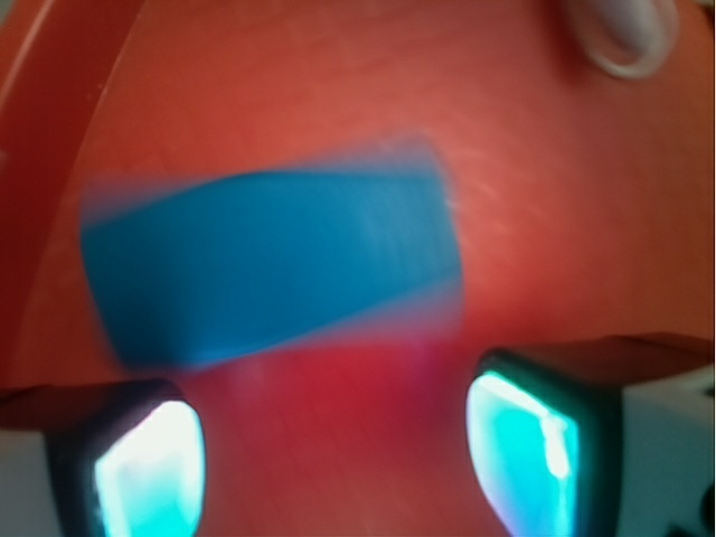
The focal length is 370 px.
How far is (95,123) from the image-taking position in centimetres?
9.5

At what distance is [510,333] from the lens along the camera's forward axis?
0.319 feet

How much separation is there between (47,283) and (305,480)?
0.087 metres

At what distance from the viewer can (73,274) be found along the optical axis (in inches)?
3.72

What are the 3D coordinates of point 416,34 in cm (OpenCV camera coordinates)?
(2.1, -6.5, 9.6)

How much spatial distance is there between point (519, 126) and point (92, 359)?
13.1cm

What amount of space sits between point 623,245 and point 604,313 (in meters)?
0.020

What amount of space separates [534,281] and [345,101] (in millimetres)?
69

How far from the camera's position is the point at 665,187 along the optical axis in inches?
3.86

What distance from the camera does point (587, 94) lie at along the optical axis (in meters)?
0.097

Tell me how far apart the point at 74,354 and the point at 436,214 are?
0.103 meters

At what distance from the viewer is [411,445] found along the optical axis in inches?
3.82

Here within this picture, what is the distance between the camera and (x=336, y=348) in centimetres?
9.6

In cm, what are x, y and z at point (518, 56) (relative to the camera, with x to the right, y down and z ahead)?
(4.9, -6.0, 9.7)

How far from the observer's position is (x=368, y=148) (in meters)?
0.096

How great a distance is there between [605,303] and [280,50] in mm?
112

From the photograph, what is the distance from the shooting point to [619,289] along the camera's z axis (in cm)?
9.8

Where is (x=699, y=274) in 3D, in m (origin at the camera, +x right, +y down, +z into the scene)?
(0.107, 0.000, 0.099)
